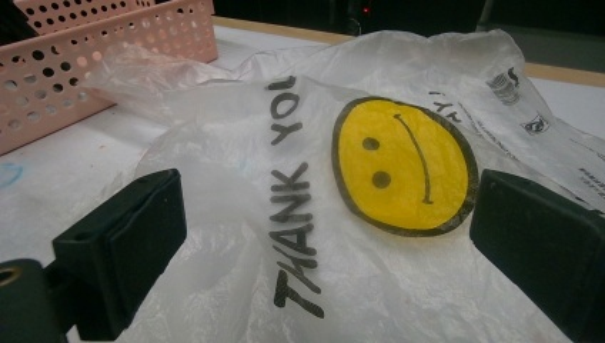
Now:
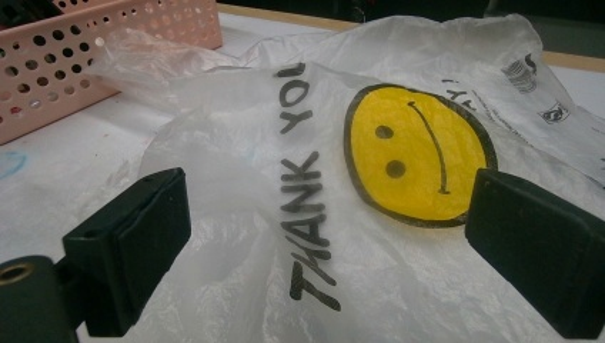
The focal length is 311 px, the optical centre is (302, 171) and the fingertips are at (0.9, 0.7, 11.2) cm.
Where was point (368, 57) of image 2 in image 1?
[358, 70]
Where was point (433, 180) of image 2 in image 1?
[417, 190]
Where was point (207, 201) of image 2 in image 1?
[197, 211]
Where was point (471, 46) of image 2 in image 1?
[457, 60]
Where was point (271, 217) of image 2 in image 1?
[260, 227]
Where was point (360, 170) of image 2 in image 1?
[347, 181]
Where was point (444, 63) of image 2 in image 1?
[431, 76]
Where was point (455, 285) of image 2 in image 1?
[436, 292]
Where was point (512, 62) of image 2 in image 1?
[497, 75]
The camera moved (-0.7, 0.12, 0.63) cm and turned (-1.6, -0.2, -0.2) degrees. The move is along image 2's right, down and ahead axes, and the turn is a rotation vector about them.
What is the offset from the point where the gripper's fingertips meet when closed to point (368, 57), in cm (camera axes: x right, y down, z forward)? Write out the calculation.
Match in image 1: (358, 70)
Lens distortion: small
Corrected for the turn = (358, 70) rotated by (1.6, 0.2, 0.2) degrees = (360, 60)
Shift in x = 360 − 368 = -8 px, too small to triangulate
Depth by eye ≈ 30.1 cm
Right of the camera = (x − centre x) × depth / focal length = (368 − 302) × 30.1 / 311 = 6.4 cm
Down from the camera = (y − centre y) × depth / focal length = (57 − 171) × 30.1 / 311 = -11.0 cm
From the fingertips = (right, down, depth) − fingertips = (6.4, -11.0, 30.1) − (0.9, 0.7, 11.2) = (5.5, -11.7, 18.9) cm
If I closed now, would that point be between the fingertips? no
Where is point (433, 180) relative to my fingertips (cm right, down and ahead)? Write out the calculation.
Match in image 1: (417, 190)
Lens distortion: small
Corrected for the turn = (417, 190) rotated by (1.6, 0.2, 0.2) degrees = (418, 182)
Shift in x = 418 − 433 = -15 px
Pixels from centre = 418 − 302 = 116 px
Depth = (focal length × move right − pixels from centre × move ahead) / shift = (311 × (-0.7) − 116 × 0.63) / (-15) = (-217.7 − 73.08) / (-15) = -290.78 / (-15) = 19.4 cm
Right of the camera = (x − centre x) × depth / focal length = (433 − 302) × 19.4 / 311 = 8.2 cm
Down from the camera = (y − centre y) × depth / focal length = (180 − 171) × 19.4 / 311 = 0.6 cm
From the fingertips = (right, down, depth) − fingertips = (8.2, 0.6, 19.4) − (0.9, 0.7, 11.2) = (7.3, -0.1, 8.2) cm
If I closed now, would that point be between the fingertips? no
